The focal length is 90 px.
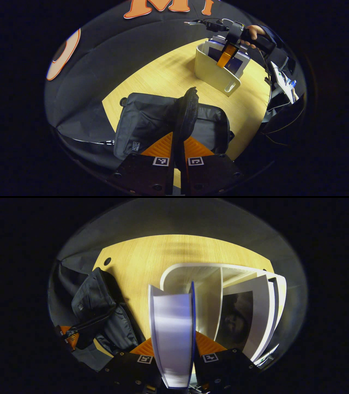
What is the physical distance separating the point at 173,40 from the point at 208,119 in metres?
0.57

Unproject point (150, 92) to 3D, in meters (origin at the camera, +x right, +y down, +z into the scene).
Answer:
(-0.120, -0.044, 0.438)

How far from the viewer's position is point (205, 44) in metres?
0.25

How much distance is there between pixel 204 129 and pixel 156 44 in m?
0.56

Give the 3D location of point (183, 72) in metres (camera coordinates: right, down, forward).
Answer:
(0.052, -0.179, 0.472)

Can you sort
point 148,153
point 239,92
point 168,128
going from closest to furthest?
point 148,153, point 168,128, point 239,92

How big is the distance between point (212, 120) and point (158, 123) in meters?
0.20

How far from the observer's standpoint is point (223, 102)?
375 mm

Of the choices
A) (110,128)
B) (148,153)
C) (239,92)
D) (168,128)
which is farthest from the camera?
(110,128)

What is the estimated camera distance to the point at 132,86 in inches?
18.52

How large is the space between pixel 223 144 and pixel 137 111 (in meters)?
0.36

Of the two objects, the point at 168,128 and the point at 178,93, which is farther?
the point at 178,93

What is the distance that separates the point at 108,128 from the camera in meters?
0.52

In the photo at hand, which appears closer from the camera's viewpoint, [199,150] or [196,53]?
[199,150]

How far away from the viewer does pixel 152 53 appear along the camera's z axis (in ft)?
1.51

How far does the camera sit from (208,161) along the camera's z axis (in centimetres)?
5.8

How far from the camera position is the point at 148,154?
7.6 centimetres

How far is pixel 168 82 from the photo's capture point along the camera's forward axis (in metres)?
0.45

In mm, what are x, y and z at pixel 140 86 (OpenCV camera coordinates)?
(-190, -85, 462)

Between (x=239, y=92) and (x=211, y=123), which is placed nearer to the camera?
(x=211, y=123)

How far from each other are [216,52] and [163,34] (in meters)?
0.33

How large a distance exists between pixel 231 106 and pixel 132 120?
43.8cm

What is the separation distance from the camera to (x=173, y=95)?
41.6 cm
